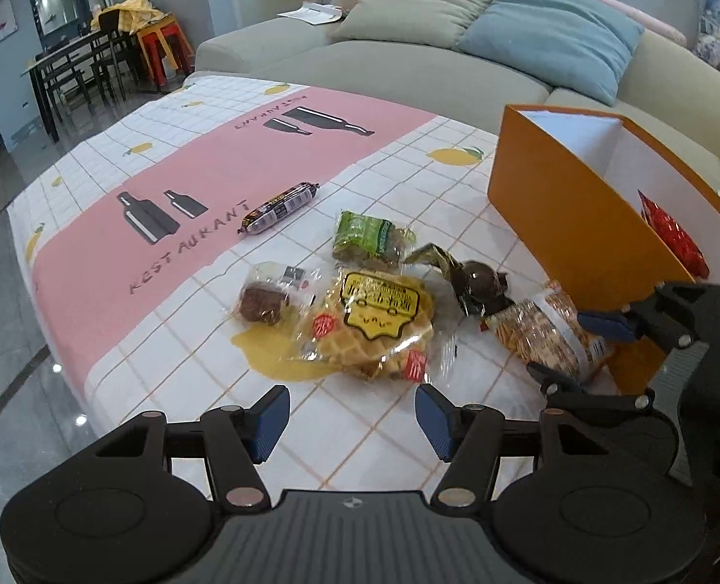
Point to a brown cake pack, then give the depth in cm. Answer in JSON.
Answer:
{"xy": [267, 298], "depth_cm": 27.0}

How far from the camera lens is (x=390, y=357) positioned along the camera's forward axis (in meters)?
0.239

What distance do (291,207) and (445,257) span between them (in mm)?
188

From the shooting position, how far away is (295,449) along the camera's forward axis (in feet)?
0.726

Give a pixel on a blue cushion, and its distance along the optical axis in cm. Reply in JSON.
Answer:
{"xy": [552, 37], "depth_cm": 64.3}

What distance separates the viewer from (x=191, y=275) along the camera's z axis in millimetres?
323

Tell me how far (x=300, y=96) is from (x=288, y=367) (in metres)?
0.577

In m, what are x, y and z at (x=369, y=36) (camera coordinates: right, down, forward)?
(0.034, -0.797, 0.918)

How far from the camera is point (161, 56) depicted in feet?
6.566

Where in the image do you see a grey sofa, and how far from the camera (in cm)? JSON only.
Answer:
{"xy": [397, 66], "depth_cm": 73.0}

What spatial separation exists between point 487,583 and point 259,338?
25.8 cm

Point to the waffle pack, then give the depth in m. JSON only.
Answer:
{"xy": [379, 317], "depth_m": 0.252}

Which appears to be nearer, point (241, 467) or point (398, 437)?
point (241, 467)

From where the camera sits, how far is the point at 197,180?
44.0 cm

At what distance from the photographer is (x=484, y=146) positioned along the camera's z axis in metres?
0.475

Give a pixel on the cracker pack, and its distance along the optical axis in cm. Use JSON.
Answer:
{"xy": [542, 331], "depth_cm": 23.6}

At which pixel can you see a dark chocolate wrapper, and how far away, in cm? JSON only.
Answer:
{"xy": [480, 283], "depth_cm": 26.9}

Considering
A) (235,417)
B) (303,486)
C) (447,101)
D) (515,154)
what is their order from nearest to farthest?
(235,417)
(303,486)
(515,154)
(447,101)

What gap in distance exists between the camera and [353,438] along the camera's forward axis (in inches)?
8.89

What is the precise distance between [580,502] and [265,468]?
0.209 m

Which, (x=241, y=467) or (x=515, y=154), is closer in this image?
(x=241, y=467)

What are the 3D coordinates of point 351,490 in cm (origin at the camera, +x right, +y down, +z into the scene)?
(-0.5, 12.5, 20.4)

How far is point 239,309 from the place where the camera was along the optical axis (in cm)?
27.6
